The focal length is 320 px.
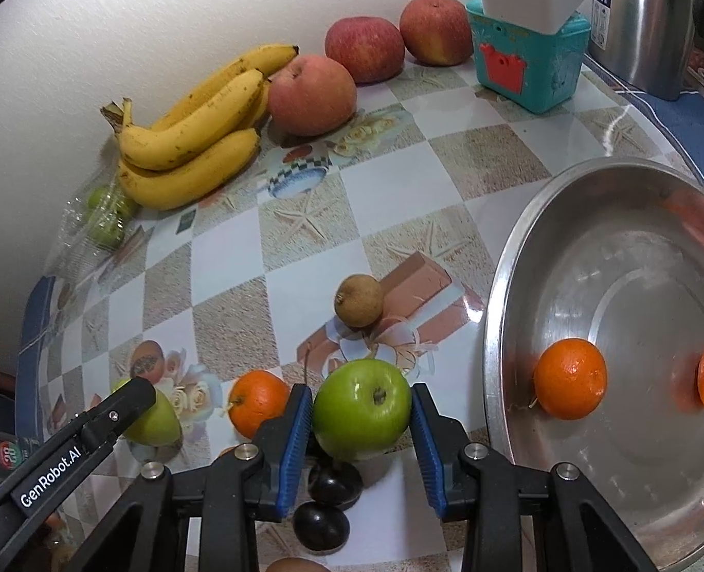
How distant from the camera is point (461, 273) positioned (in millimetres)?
166

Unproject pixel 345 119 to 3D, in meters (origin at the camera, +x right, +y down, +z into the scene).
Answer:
(-0.005, -0.138, 0.234)

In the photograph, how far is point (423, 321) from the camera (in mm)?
163

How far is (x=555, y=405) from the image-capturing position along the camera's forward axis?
4.22 inches

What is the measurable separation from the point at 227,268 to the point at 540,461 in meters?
0.228

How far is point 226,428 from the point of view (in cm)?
17.5

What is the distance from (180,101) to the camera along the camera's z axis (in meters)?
0.242

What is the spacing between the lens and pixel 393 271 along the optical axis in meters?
0.178

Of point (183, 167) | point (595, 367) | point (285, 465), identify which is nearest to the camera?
point (285, 465)

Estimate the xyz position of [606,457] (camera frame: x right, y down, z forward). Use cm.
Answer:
(13.1, 8.4, 10.3)

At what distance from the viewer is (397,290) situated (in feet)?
0.568

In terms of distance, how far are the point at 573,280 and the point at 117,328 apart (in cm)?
36.9

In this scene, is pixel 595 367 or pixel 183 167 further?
pixel 183 167

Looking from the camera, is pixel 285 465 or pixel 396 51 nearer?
pixel 285 465

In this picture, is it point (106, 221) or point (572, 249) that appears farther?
point (106, 221)

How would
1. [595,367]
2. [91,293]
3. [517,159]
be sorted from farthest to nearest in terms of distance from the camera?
[91,293] > [517,159] > [595,367]

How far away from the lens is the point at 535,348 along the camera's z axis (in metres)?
0.134

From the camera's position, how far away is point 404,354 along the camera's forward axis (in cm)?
16.0

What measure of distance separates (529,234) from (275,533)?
214 millimetres

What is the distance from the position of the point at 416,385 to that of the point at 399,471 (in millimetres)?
61

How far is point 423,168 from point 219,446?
0.227 meters

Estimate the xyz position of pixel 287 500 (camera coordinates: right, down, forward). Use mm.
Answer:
(-16, 51, 63)

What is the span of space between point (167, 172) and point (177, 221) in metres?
0.050
